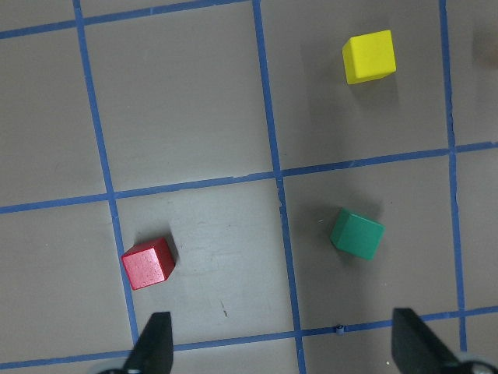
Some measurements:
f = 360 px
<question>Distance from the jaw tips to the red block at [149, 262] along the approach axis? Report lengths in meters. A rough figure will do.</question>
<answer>Measured along the approach axis, the fingertips are short of the red block at [149, 262] by 0.31m.</answer>
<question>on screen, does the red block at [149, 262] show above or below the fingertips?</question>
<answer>The red block at [149, 262] appears above the fingertips in the photo.</answer>
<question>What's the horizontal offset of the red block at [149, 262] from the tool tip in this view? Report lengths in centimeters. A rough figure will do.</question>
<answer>To line the gripper up with the red block at [149, 262], it needs to move 15cm to the left.</answer>
